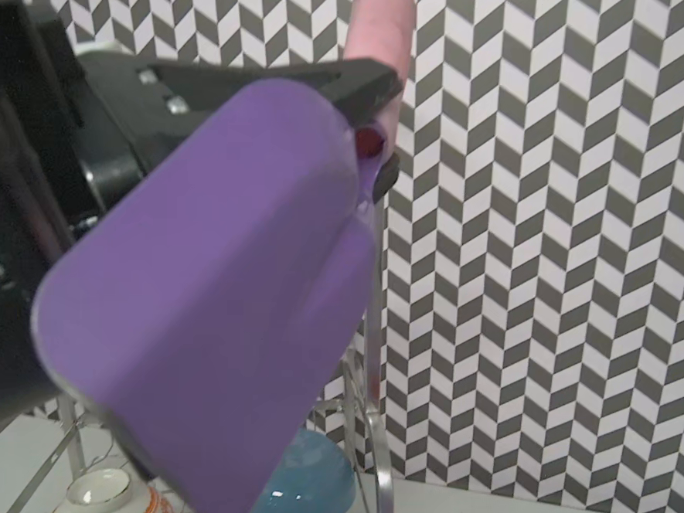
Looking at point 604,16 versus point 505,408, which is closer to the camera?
point 604,16

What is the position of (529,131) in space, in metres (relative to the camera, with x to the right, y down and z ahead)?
(0.166, -0.098, 0.487)

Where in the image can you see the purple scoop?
(209, 300)

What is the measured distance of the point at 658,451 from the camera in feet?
1.656

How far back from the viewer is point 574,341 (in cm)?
51.0

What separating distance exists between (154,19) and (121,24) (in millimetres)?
41

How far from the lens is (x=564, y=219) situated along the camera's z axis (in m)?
0.494

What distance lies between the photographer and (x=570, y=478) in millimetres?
531

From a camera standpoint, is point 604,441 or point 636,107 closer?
point 636,107

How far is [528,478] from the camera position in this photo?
0.543 m

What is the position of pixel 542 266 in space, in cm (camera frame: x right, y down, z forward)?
(19.0, 1.3, 50.7)

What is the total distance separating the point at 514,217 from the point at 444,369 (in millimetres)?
161

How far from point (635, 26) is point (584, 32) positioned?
1.42 inches

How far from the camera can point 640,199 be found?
47.5 cm

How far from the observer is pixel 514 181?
1.638 feet

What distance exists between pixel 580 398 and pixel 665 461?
0.099 m

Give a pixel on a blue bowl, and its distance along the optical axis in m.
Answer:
(305,485), 0.432 m

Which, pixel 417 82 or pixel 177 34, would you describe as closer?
pixel 417 82

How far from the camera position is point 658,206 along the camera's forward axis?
1.549 feet
